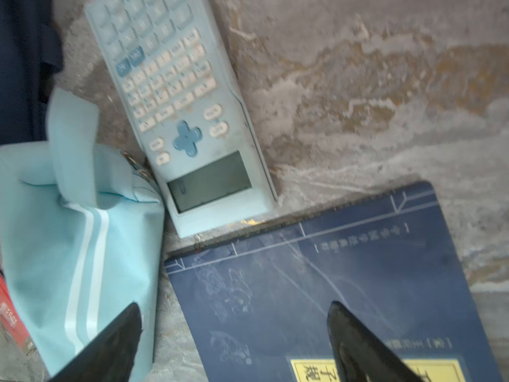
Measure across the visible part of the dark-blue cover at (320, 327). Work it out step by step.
Real span ≈ 19.0 cm
Edge pixels: (203, 363), (466, 283)
Apparent span = √((466 − 203)² + (363 − 283)²) = 275 px
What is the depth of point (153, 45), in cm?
13.4
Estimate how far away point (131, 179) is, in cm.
13.5
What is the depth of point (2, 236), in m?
0.132
